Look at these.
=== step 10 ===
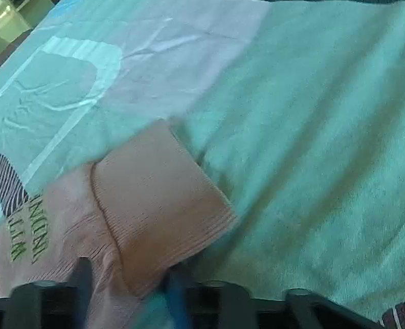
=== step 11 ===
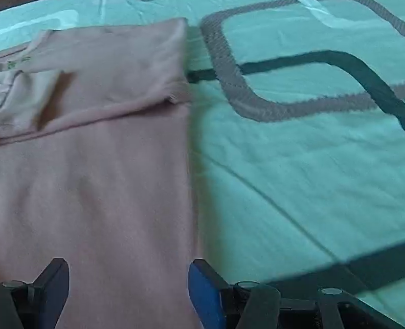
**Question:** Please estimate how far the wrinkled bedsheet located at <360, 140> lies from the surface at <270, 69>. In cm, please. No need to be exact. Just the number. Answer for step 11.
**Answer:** 13

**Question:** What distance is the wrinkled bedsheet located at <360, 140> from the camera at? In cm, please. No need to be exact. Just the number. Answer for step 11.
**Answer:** 27

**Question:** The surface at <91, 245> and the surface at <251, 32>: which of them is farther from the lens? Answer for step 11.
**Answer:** surface at <251, 32>

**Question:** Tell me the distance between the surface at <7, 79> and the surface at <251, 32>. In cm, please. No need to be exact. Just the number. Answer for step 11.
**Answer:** 28

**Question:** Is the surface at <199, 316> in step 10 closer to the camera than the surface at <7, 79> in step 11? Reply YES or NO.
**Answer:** YES

